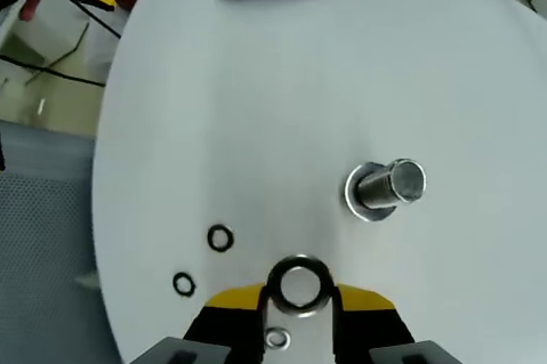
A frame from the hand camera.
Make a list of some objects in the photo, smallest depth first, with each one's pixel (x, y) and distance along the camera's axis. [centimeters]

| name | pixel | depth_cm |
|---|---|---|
| silver metal cylinder | [402, 180] | 8.9 |
| small silver ring | [275, 338] | 14.6 |

